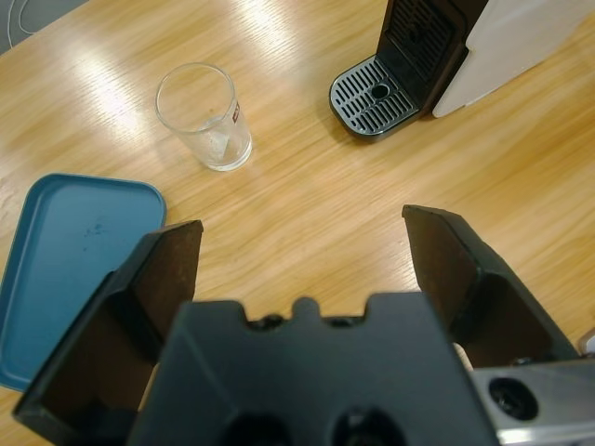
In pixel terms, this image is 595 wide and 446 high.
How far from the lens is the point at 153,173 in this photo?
0.321 meters

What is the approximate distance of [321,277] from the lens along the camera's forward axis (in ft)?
0.956

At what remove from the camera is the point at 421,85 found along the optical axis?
0.885 feet

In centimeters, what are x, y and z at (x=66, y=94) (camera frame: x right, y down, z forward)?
(-30.4, -18.8, 34.6)

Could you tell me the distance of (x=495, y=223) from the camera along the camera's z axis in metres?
0.293

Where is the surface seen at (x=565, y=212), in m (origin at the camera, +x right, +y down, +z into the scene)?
(0.281, -0.031, 0.291)

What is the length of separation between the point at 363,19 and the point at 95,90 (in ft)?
1.149

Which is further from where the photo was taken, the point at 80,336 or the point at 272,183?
the point at 272,183

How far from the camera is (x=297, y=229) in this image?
0.301m

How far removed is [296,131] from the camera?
0.323 m

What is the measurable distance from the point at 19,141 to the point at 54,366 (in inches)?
17.44

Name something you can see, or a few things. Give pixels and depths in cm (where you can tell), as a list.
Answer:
- empty blue tray [70,255]: 30.8 cm
- empty glass [204,116]

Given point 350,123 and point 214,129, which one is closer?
point 214,129

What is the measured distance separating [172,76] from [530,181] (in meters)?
0.378

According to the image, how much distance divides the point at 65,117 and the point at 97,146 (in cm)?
6.5

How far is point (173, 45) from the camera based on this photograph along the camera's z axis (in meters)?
0.351

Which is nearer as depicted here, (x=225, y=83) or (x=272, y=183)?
(x=225, y=83)

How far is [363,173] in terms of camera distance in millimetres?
310
